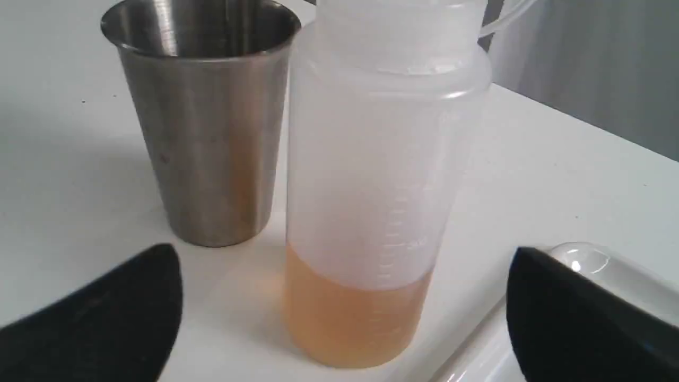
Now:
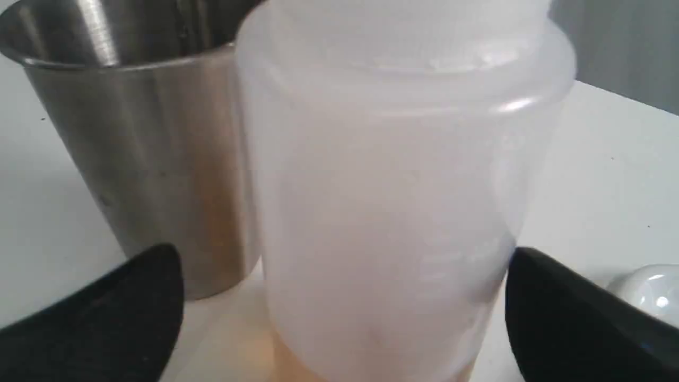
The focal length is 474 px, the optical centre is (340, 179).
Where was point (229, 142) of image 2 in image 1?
[260, 122]
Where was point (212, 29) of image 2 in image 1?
[251, 39]
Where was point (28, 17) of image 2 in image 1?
[124, 15]
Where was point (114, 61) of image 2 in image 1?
[174, 56]
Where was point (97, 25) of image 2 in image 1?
[166, 27]
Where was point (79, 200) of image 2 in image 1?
[123, 166]
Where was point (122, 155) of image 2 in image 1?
[183, 123]
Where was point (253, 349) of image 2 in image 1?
[261, 287]
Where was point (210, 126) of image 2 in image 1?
[248, 108]
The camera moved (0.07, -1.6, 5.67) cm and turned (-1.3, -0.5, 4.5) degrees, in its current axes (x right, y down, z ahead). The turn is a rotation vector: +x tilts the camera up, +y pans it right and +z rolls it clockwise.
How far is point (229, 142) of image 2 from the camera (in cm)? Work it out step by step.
In image 1: (260, 122)
Lens distortion: small
Corrected for the turn = (260, 122) rotated by (1.3, 0.5, -4.5) degrees = (259, 117)
Disparity in x = 259 - 229 = 30 px
Pixels from centre = 259 - 340 = -81 px
Depth = (focal length · move right - pixels from centre · move ahead) / disparity = (474 · 0.07 - (-81) · 5.67) / 30 = (33.18 - (-459.27)) / 30 = 492.45 / 30 = 16.4 cm
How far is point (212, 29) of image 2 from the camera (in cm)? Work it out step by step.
In image 1: (251, 39)
Lens distortion: small
Corrected for the turn = (251, 39) rotated by (1.3, 0.5, -4.5) degrees = (243, 35)
Disparity in x = 243 - 212 = 31 px
Pixels from centre = 243 - 340 = -97 px
Depth = (focal length · move right - pixels from centre · move ahead) / disparity = (474 · 0.07 - (-97) · 5.67) / 31 = (33.18 - (-549.99)) / 31 = 583.17 / 31 = 18.8 cm
